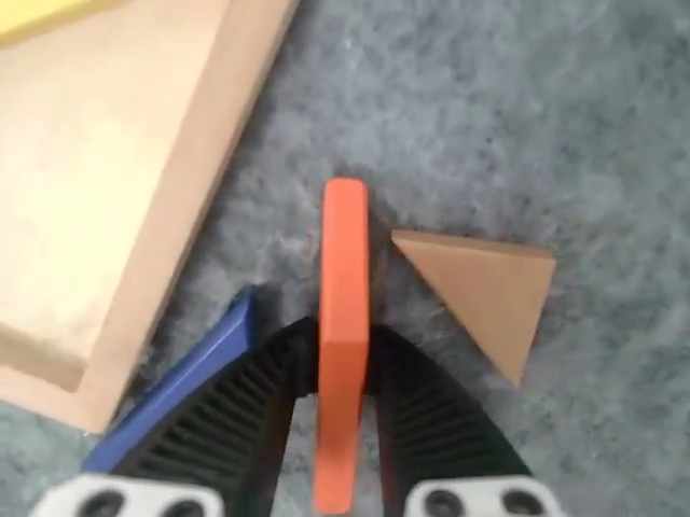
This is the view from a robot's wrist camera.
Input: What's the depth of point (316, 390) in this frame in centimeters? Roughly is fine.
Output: Looks like 11 centimetres.
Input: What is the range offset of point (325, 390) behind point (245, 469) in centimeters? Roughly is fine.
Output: Just about 3 centimetres.
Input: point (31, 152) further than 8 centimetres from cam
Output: yep
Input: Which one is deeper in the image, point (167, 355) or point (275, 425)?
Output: Farther: point (167, 355)
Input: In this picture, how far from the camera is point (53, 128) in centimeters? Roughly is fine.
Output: The depth is 10 centimetres.
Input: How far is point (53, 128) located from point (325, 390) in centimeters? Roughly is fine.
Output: Approximately 8 centimetres.
